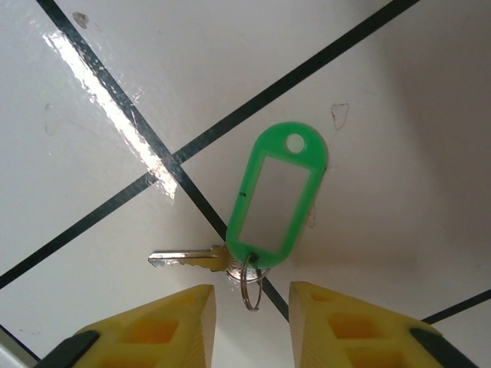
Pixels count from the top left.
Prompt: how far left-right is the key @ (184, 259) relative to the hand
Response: left: 2.3 cm

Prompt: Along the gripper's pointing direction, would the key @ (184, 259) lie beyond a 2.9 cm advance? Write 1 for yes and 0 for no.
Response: 0

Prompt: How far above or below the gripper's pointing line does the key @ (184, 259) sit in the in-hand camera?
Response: up: 0.3 cm

